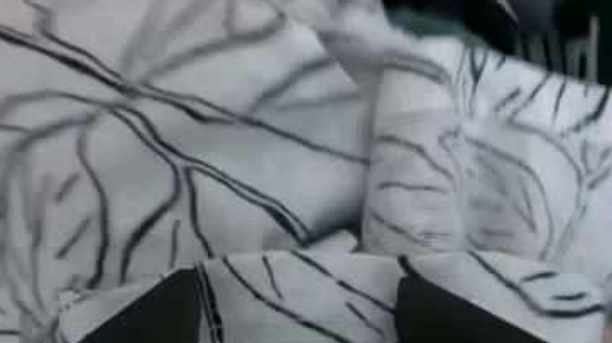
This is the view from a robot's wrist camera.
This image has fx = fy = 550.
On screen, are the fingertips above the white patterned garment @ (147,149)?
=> No.
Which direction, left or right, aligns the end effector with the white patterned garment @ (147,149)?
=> Left.
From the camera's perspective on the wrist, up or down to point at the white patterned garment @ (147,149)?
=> Up.
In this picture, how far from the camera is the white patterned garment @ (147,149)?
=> Roughly 12.6 cm.
